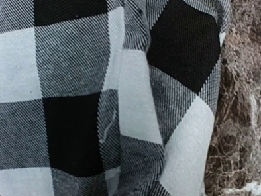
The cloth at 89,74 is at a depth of 107 mm.
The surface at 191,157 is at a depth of 96 mm.
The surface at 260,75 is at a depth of 110 mm.
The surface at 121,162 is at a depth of 102 mm.
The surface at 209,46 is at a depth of 104 mm.
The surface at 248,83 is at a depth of 113 mm.
